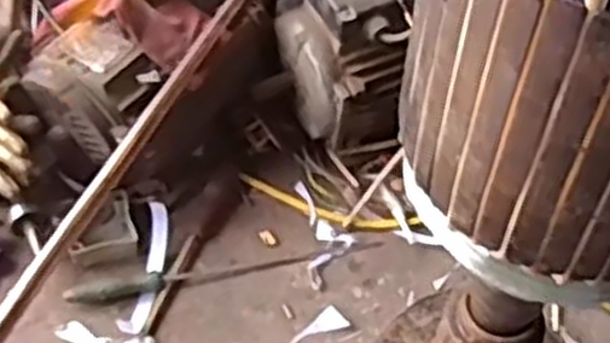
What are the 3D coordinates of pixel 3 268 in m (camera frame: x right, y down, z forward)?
(-0.320, 0.103, 1.018)

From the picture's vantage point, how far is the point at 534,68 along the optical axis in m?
0.467

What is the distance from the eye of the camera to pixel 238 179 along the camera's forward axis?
3.580ft

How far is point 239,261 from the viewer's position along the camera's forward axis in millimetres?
1039

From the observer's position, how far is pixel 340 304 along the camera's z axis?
102.4 centimetres

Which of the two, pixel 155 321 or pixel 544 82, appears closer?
pixel 544 82

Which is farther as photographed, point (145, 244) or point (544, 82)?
point (145, 244)

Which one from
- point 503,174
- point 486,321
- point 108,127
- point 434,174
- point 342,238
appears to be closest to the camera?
point 503,174

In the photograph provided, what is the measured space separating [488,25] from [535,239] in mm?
150

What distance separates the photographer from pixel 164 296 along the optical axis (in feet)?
3.301

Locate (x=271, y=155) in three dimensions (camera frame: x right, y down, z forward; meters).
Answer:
(-0.039, -0.019, 1.114)

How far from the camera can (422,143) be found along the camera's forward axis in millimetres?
593

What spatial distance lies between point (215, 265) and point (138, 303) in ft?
0.305

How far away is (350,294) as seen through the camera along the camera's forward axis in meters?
1.032

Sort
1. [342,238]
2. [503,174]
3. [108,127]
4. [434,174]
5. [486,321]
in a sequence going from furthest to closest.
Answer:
[342,238] → [108,127] → [486,321] → [434,174] → [503,174]

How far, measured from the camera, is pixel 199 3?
40.03 inches

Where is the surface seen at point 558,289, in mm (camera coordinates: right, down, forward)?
(161, 75, 593)

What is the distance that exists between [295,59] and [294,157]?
122 millimetres

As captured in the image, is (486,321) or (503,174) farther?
(486,321)

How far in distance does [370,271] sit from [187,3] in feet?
1.154

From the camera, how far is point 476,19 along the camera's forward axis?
48.1cm

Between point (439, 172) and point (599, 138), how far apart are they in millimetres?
129

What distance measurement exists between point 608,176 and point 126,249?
0.641m
